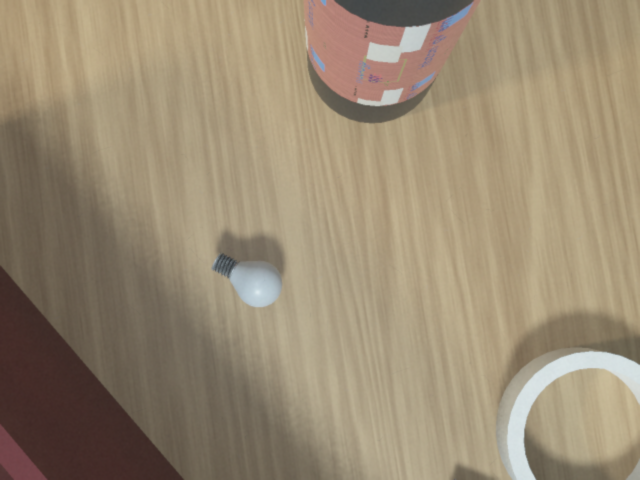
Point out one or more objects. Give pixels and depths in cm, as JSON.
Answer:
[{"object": "bulb", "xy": [251, 279], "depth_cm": 36.6}]

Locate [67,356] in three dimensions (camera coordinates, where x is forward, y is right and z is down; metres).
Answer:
(0.375, -0.139, 0.064)

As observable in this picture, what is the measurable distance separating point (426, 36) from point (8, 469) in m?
0.233

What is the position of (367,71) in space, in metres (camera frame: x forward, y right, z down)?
(0.302, 0.021, -0.075)

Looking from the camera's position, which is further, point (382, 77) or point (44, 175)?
point (44, 175)

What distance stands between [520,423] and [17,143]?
32.3 centimetres

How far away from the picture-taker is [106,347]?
38.9cm

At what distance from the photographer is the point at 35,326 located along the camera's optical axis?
36.8 cm

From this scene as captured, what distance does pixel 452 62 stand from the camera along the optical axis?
39.9 cm

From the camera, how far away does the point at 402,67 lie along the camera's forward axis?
0.294 m

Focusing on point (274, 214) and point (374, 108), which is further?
point (274, 214)

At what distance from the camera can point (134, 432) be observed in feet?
1.228

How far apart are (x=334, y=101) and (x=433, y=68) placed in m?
0.074

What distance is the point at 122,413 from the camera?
0.380 m

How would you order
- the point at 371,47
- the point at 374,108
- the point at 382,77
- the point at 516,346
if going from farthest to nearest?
the point at 516,346 → the point at 374,108 → the point at 382,77 → the point at 371,47

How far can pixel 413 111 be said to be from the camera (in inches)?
15.63

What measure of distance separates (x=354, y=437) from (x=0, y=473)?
199mm

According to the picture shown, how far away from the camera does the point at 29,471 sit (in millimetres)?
267
